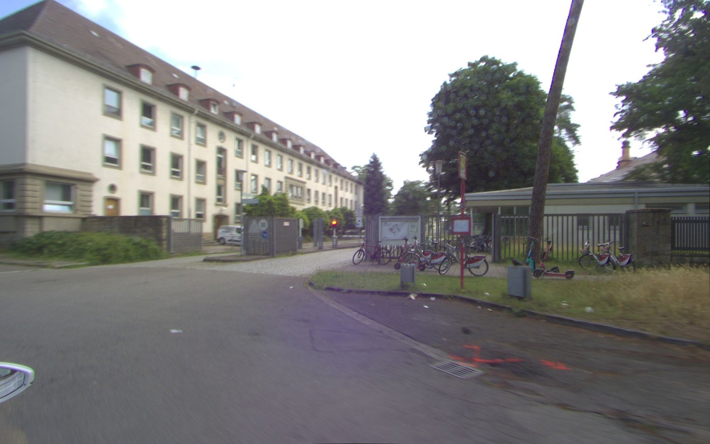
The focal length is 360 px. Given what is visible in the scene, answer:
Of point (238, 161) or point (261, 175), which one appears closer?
point (238, 161)

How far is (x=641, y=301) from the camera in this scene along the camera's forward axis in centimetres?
684

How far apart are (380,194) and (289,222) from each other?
5849 cm

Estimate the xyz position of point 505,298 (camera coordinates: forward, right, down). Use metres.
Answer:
(7.72, 3.19, 1.43)

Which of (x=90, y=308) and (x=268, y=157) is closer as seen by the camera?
(x=90, y=308)

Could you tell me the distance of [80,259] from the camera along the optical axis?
57.3ft

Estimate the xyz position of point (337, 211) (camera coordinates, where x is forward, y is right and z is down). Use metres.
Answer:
(54.19, -2.74, -2.56)

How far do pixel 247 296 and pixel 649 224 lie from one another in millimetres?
15021

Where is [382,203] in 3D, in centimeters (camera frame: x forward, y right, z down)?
(7896, 588, -531)

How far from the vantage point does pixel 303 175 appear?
55.1 metres

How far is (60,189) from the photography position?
23.5 metres

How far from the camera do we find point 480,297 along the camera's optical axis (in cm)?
820

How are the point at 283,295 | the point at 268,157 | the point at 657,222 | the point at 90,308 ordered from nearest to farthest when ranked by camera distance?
the point at 90,308, the point at 283,295, the point at 657,222, the point at 268,157

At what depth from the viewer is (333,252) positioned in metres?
23.8

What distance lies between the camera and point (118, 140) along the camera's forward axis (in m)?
26.9

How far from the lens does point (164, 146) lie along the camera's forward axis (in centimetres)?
3050

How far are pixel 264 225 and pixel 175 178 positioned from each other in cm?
1596

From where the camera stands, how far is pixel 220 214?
3771cm

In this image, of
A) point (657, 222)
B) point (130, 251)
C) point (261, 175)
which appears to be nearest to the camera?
point (657, 222)

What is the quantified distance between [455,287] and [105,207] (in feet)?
86.2

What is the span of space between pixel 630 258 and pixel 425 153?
26685 mm

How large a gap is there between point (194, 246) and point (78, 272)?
477 inches

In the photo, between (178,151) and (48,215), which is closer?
(48,215)
